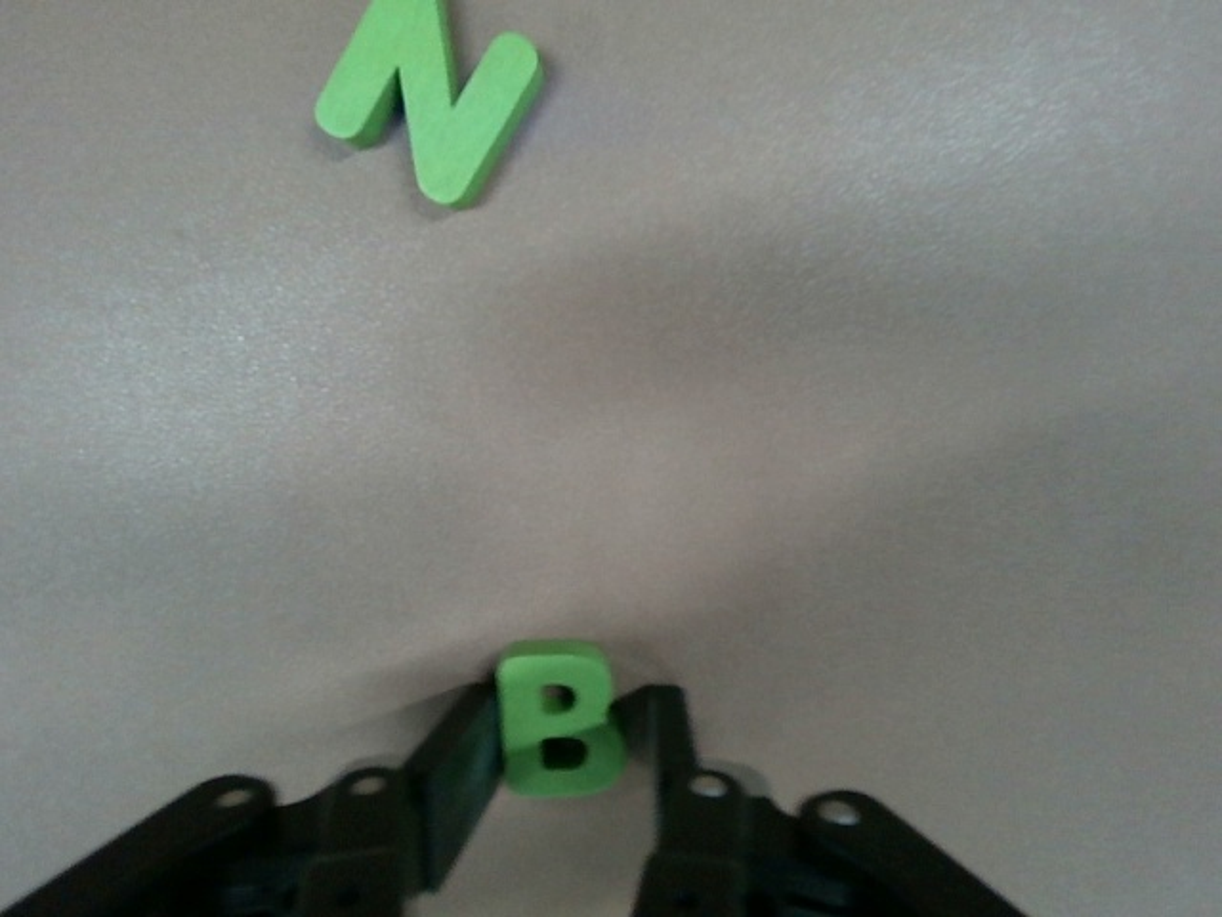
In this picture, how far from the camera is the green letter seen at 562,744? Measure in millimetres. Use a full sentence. Relative to the camera, the green letter seen at 562,744 sits at a depth of 149 mm.
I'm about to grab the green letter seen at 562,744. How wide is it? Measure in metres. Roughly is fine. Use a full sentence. Edge to edge, the green letter seen at 562,744 spans 0.02 m.
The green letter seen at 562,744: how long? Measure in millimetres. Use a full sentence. Judging from the image, the green letter seen at 562,744 is about 30 mm long.
